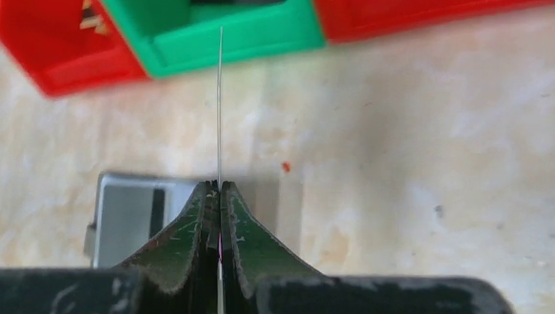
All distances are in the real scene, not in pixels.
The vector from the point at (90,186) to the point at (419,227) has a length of 25.3 cm.
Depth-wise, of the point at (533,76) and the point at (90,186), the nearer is the point at (533,76).
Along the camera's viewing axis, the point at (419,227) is 22.0 cm out.
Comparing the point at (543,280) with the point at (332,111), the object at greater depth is the point at (332,111).
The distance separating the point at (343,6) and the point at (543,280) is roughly 15.2 cm.
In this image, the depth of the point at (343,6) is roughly 19.8 cm.
